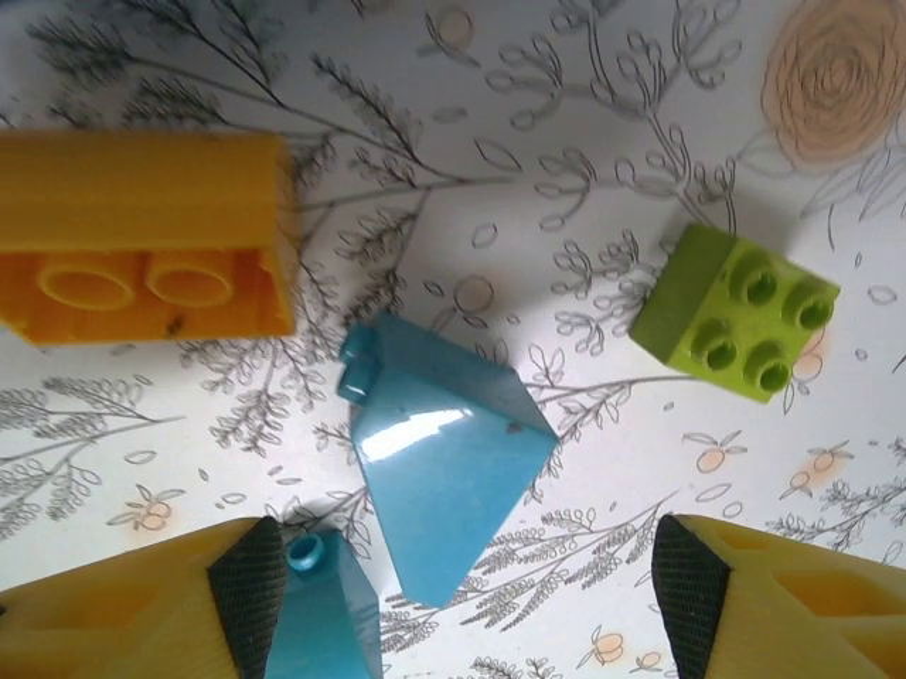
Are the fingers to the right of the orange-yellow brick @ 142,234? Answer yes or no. Yes
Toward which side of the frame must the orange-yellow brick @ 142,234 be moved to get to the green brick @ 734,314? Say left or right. right
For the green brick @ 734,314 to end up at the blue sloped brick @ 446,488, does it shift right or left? left
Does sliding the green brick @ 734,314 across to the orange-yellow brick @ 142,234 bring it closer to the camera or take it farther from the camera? closer
